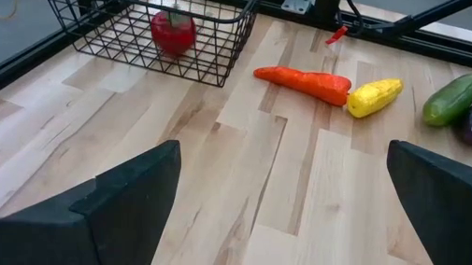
Q1. Keeping the yellow corn cob where it is, which way must the tomato @ <172, 26> be moved to reach it, right or left?
[a] left
[b] right
A1. b

Q2. With an aperture of 20 millimeters, is the gripper wide enough for the yellow corn cob?
[a] Yes
[b] No
A2. b

Q3. The orange carrot stays put; if you carried the tomato @ <172, 26> there, would you move it right or left across the image?
[a] right
[b] left
A3. a

Q4. Does the green cucumber need moving right or left to be centred horizontally in the frame?
[a] left
[b] right
A4. a

Q5. Starting at the orange carrot in the picture, would you move down or up to reach the tomato @ <172, 26>?
[a] up
[b] down
A5. a

Q6. Which vertical direction in the frame gets the tomato @ <172, 26> over to the yellow corn cob?
[a] down
[b] up
A6. a

